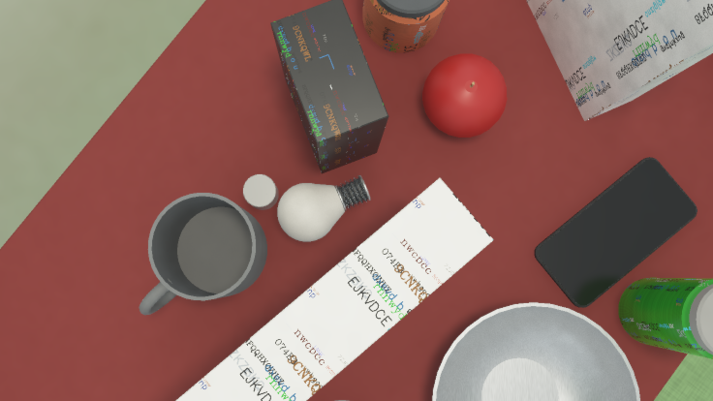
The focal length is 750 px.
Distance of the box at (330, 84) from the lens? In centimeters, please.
54.7cm
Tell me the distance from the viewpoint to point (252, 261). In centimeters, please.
59.9cm
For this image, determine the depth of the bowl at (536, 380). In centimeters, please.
69.2cm
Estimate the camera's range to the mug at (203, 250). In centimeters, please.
69.5cm
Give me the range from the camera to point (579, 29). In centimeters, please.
64.6cm
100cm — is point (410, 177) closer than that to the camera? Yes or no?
yes
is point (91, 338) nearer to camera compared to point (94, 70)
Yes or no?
yes
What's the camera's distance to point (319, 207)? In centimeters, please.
65.5cm
